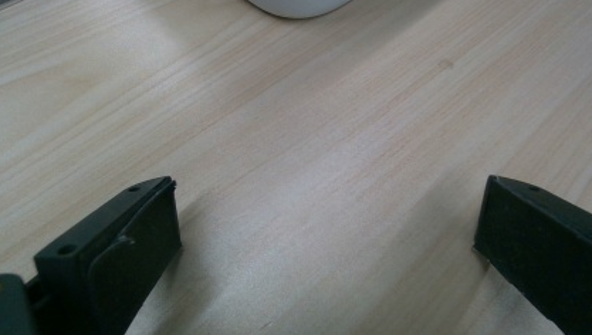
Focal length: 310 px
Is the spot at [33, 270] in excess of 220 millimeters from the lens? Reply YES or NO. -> NO
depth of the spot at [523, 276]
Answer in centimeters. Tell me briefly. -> The spot at [523, 276] lies at roughly 7.0 centimeters from the camera.
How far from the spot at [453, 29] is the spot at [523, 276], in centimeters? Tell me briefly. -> The estimated distance from the spot at [453, 29] to the spot at [523, 276] is 11.6 centimeters.
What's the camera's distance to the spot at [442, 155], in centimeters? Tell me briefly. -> The estimated depth of the spot at [442, 155] from the camera is 11.2 centimeters.
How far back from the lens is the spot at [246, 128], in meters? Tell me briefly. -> The estimated depth of the spot at [246, 128] from the camera is 0.117 meters.
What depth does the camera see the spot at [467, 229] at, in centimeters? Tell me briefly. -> In this image, the depth of the spot at [467, 229] is roughly 10.0 centimeters.
